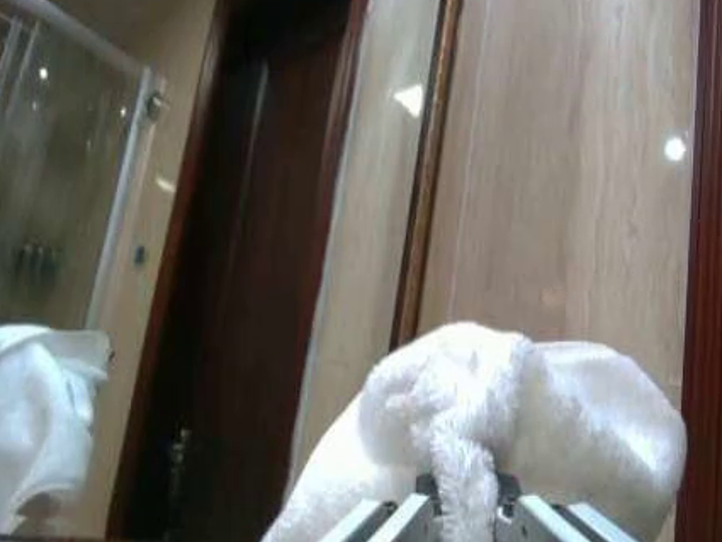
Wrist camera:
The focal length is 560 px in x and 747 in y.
From the viewpoint of this photo, point (250, 425) is 1.35 m away.
Given point (524, 53) and point (663, 73), the farther one from the lens is point (524, 53).
Point (717, 301) has a depth from the camera of 0.58 m.
The camera sees point (155, 9) at a depth of 2.23 m.
The image puts point (135, 320) at a depth of 1.71 m.
